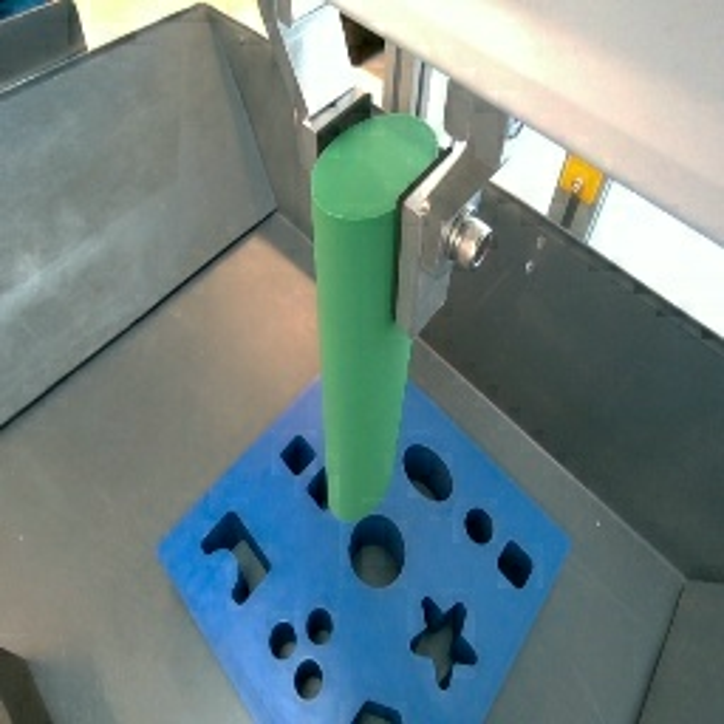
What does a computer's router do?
Forwards data between networks
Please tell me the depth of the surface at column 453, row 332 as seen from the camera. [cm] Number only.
46.6
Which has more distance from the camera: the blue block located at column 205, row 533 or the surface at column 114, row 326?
surface at column 114, row 326
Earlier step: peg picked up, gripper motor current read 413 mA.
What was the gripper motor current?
413 mA
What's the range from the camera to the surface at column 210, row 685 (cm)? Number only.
33.6
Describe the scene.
A metal gripper holds a long green peg with an oval end above a blue board with holes of various shapes, including a star. The board lies in a grey metal bin with sloped sides. A bright area and a small yellow piece are visible beyond the bin's edge.
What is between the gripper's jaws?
A green peg
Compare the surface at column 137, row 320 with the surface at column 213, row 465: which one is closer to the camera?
surface at column 213, row 465
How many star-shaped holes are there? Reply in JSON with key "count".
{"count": 1}
